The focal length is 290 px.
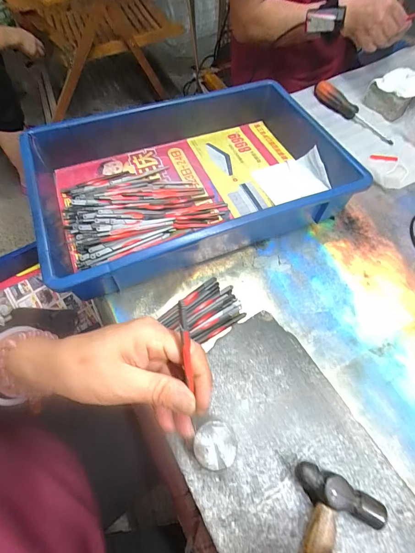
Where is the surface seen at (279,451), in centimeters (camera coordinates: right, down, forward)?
(6.0, 14.6, 24.1)

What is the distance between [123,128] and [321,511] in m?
0.539

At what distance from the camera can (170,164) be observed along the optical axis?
495mm

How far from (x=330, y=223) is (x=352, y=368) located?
220mm

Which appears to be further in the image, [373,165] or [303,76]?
[303,76]

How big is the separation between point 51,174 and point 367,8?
2.104ft

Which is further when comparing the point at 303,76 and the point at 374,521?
the point at 303,76

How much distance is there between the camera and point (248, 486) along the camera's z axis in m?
0.229

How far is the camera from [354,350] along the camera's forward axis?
0.340 metres

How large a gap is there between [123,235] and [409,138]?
56.1 centimetres

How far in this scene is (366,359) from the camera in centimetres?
33.5

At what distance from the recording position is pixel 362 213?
0.451m

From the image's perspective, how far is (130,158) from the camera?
500 mm

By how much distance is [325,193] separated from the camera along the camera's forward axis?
368 millimetres

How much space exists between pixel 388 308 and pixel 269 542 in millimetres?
287

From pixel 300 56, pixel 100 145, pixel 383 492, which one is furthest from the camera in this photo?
pixel 300 56

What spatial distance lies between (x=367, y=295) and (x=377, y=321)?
36 mm

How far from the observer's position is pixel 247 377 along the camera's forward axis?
27.0cm

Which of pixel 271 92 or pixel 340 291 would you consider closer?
pixel 340 291

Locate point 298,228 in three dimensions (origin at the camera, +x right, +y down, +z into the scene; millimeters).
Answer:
(135, -71, 428)

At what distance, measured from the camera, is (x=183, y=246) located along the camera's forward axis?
13.18 inches

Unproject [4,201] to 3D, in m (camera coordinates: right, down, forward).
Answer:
(-0.862, -0.320, 1.224)

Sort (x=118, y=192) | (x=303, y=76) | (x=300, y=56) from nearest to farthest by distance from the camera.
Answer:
(x=118, y=192) < (x=300, y=56) < (x=303, y=76)
